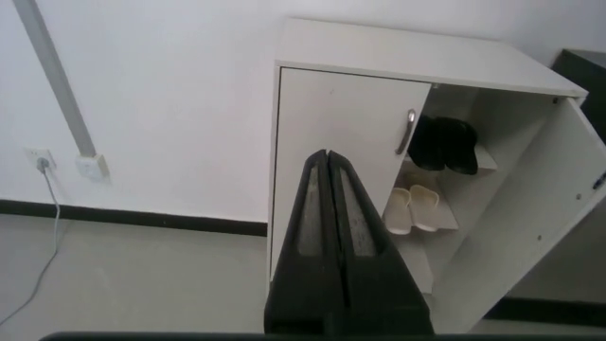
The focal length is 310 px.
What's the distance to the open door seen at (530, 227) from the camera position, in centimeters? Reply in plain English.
It's roughly 70.8 centimeters from the lens.
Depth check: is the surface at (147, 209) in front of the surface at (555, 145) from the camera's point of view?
No.
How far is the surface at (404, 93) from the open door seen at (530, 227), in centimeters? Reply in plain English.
~45.6 centimeters
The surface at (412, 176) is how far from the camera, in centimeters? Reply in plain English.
101.1 centimeters.
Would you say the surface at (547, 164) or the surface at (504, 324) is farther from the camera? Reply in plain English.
Looks like the surface at (504, 324).
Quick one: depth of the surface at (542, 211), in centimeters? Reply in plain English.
It's roughly 67.3 centimeters from the lens.
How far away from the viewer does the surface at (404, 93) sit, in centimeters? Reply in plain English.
I'd say 55.6 centimeters.
